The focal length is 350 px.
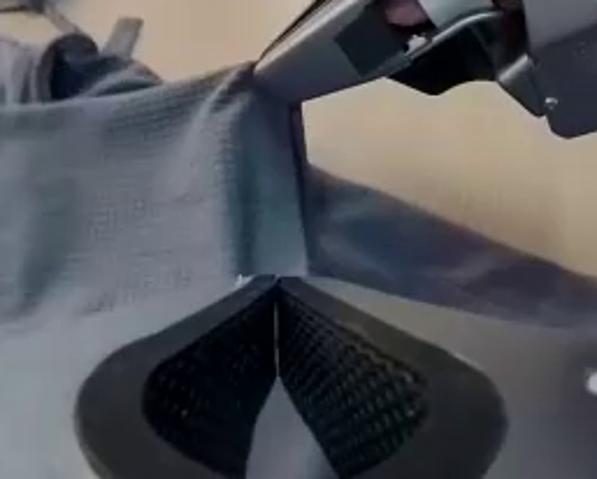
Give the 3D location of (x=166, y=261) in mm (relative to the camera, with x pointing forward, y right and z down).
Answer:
(165, -62, 13)

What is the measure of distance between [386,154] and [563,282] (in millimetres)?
133

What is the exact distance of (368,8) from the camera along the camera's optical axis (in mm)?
91

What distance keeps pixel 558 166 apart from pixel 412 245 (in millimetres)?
152

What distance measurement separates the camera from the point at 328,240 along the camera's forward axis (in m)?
0.188

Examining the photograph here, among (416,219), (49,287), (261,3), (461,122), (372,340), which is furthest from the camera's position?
(261,3)

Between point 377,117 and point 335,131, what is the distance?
1.46 inches

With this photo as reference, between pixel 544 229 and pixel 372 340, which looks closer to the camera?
pixel 372 340

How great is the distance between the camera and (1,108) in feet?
0.570

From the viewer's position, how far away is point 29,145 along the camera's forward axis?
175 millimetres

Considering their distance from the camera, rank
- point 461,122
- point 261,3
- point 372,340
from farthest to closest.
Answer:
point 261,3 → point 461,122 → point 372,340

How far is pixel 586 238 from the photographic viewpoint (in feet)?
0.672

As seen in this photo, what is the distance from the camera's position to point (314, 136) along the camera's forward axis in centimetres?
23.3

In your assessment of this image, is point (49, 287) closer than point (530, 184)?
Yes

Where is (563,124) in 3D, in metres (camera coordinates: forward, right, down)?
(0.118, 0.106, -0.037)

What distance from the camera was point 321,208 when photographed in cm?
19.7

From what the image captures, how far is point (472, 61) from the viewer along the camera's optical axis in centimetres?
14.5

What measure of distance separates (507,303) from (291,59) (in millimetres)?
162

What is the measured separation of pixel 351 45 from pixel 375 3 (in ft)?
0.053

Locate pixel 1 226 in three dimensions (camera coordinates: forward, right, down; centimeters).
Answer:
(15.9, -15.9, 0.5)

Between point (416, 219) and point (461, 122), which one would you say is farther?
point (461, 122)

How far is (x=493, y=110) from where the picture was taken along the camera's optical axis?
261mm

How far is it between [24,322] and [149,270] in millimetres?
65
